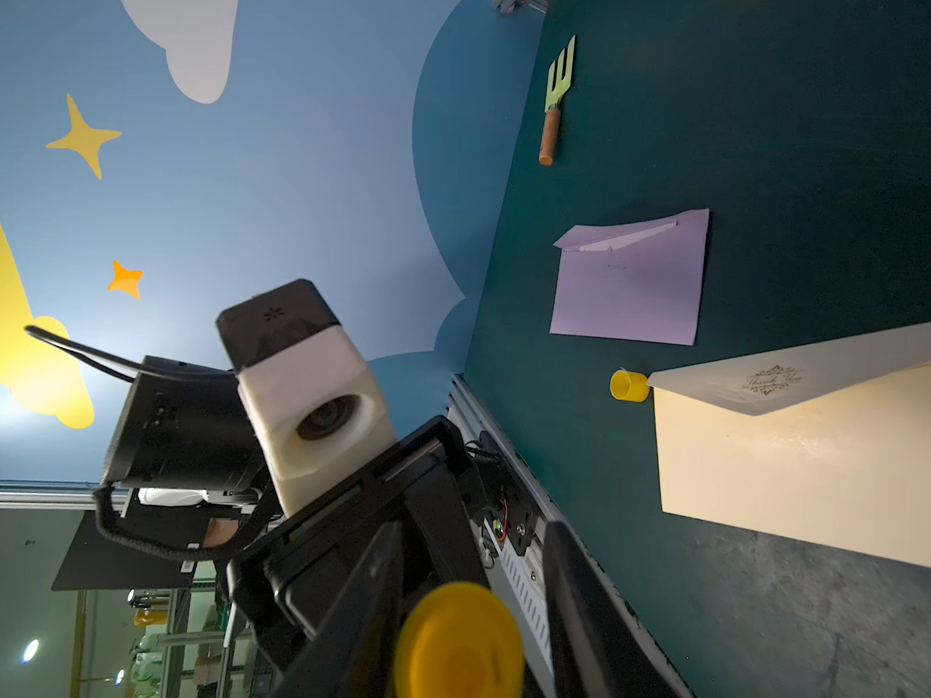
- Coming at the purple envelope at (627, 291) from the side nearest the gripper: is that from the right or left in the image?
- left
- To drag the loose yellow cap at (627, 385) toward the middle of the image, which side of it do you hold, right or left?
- left
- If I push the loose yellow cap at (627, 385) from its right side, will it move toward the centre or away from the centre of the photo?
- toward the centre
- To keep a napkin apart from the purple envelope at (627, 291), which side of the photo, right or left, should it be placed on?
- left
